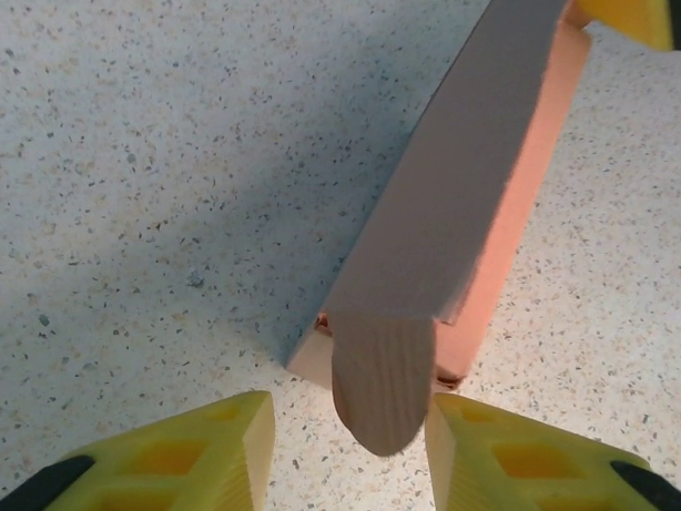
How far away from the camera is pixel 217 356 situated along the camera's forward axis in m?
0.195

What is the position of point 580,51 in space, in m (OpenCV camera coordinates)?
(0.091, -0.077, 0.161)

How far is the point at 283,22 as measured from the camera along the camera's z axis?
0.264 m

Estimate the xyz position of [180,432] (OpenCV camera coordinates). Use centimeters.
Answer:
(-2.7, 2.9, 7.1)

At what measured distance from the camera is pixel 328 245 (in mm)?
224

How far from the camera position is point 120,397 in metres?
0.182

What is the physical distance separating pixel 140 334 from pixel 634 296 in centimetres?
27.3

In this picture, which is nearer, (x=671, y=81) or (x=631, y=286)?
(x=631, y=286)

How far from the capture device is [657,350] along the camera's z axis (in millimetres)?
246

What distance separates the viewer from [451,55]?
11.23 inches

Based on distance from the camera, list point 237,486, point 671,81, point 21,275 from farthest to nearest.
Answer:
1. point 671,81
2. point 21,275
3. point 237,486

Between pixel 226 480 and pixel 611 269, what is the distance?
268mm

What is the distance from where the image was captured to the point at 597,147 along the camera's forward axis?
0.288 metres

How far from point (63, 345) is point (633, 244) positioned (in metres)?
0.318

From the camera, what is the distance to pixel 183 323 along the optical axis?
0.645 feet

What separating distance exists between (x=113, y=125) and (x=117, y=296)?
9.0 centimetres

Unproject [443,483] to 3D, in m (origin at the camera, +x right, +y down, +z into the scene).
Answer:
(0.019, 0.042, 0.079)

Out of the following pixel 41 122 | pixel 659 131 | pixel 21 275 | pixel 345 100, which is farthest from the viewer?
pixel 659 131

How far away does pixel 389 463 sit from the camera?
197 mm

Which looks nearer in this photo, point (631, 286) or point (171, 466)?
point (171, 466)

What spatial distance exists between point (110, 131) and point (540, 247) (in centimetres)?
24.4

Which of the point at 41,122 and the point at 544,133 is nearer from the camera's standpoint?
the point at 544,133

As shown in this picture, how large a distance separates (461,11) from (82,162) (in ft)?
0.864
